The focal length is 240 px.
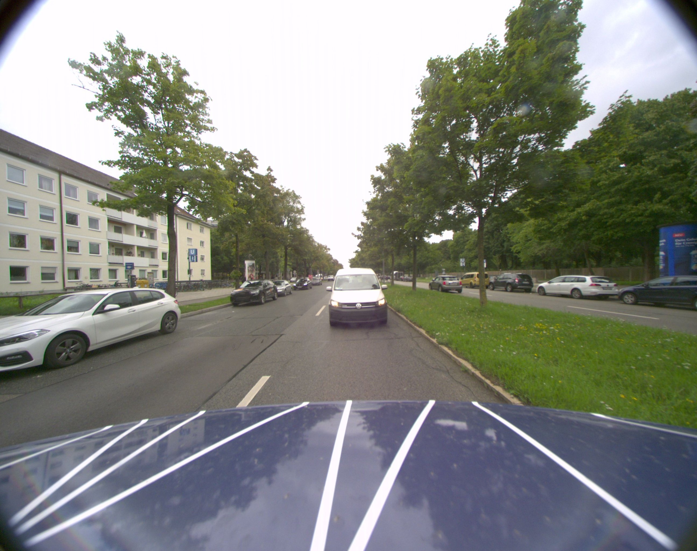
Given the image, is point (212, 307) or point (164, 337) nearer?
point (164, 337)

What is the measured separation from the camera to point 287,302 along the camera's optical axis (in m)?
16.4

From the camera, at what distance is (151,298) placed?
716cm

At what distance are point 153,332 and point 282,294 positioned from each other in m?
13.4

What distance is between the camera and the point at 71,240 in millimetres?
25908

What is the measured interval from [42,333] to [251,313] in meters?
7.80

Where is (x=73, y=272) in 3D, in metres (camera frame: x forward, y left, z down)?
(26.33, 29.78, -0.64)

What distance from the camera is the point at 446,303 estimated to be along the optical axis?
1131 centimetres

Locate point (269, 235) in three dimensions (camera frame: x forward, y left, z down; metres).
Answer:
(25.43, 8.37, -4.43)

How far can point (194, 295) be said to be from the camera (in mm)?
21911

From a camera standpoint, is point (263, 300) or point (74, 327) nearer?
point (74, 327)

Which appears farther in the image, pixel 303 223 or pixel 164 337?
pixel 303 223

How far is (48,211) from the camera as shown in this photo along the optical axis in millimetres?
24006

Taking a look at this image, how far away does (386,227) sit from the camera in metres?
14.7

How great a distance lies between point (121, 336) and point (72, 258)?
31.3 metres

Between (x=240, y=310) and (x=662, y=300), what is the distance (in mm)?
19915

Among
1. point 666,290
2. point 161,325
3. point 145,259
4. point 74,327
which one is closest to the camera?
point 74,327

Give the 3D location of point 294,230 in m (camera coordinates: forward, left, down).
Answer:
(28.58, 6.47, -5.50)

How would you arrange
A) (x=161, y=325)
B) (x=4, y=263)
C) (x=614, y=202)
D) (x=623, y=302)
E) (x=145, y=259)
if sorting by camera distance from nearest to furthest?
(x=161, y=325), (x=623, y=302), (x=614, y=202), (x=4, y=263), (x=145, y=259)

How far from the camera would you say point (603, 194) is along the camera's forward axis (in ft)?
58.8

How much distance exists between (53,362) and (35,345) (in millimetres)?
421

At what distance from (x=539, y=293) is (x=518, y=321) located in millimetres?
14617

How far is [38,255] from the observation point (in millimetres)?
22996
